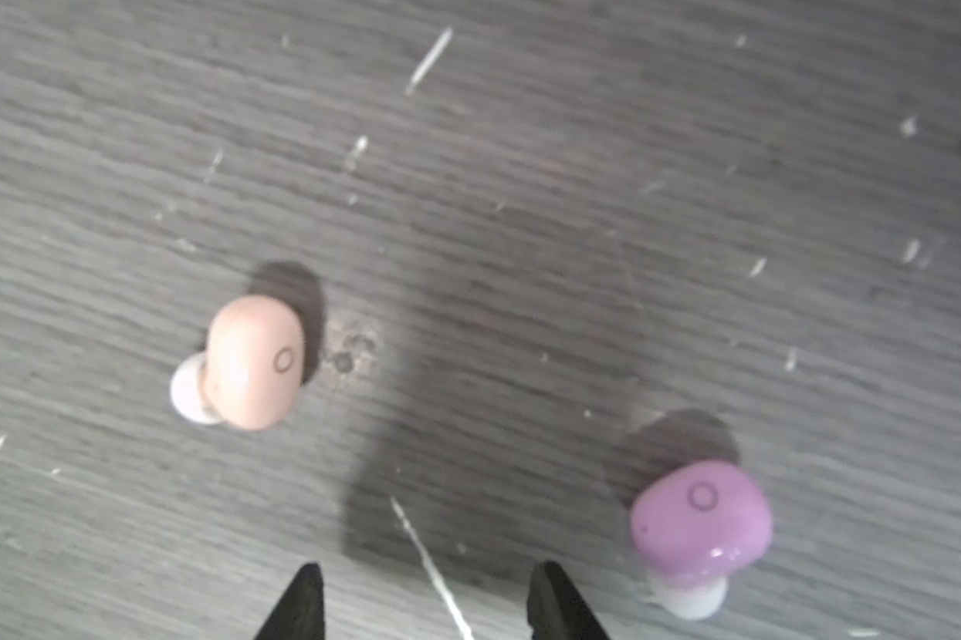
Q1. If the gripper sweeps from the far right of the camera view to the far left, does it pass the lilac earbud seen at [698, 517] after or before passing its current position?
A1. before

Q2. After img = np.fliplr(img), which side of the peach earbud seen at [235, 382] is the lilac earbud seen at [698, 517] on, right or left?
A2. left

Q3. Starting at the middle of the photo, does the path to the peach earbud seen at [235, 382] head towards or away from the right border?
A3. away from

